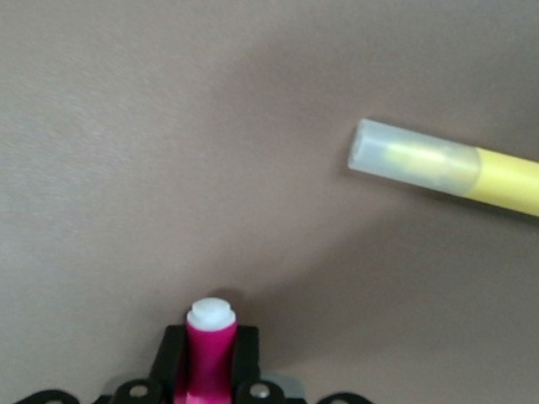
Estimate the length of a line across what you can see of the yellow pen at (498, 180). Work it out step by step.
True span: about 1.6 cm
Edges: (492, 205), (505, 155)
Apparent span = sqrt((505 - 492)^2 + (205 - 155)^2) = 52 px
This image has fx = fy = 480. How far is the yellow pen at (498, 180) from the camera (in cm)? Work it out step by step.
Distance from the camera = focal length * true span / apparent span = 480 * 1.6 / 52 = 14.8 cm
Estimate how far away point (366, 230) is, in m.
0.159
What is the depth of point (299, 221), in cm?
15.9
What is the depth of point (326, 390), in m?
0.168
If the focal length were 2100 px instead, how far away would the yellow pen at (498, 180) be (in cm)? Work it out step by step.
Distance from the camera = focal length * true span / apparent span = 2100 * 1.6 / 52 = 64.6 cm
